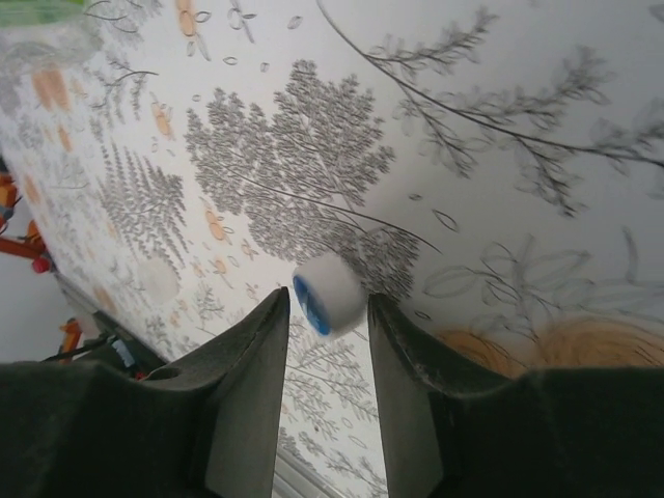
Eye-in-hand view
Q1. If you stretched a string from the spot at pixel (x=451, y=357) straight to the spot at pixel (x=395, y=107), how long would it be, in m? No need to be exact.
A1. 0.07 meters

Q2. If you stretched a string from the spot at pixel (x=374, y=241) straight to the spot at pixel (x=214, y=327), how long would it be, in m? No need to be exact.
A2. 0.17 meters

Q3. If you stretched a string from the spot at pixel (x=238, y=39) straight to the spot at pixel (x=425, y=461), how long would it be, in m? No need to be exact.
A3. 0.14 meters

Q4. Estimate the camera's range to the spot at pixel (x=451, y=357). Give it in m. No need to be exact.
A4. 0.09 meters

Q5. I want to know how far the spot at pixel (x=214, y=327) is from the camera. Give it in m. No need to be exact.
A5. 0.27 meters

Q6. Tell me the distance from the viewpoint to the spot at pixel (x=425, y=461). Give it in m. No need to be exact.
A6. 0.06 meters

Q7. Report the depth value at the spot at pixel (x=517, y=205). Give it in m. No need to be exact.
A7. 0.10 meters

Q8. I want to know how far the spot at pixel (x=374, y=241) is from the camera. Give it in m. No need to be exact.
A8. 0.14 meters

